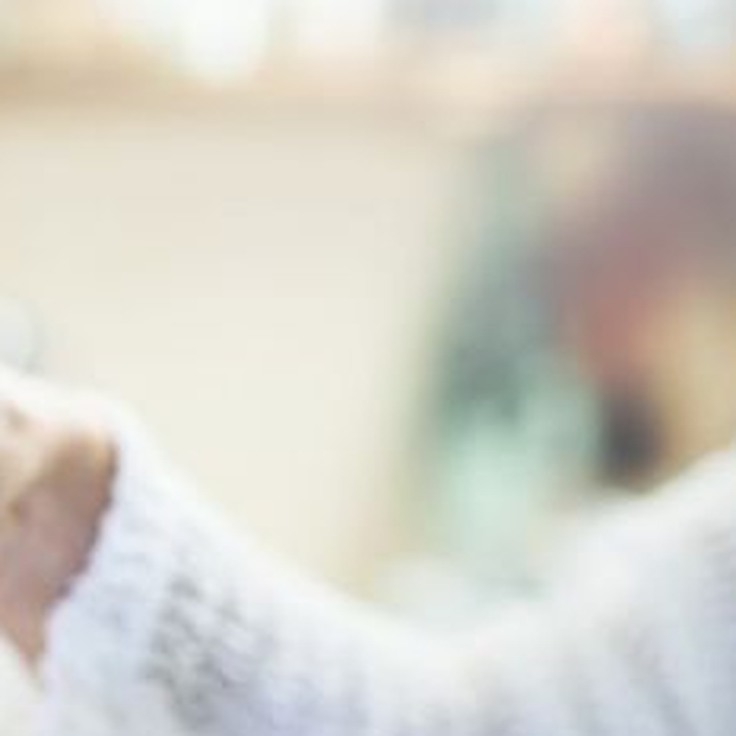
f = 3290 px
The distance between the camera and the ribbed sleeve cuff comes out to 90.3 cm.
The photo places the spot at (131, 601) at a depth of 91.0 cm.
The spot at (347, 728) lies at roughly 101.3 cm from the camera.
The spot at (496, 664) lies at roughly 108.0 cm from the camera.
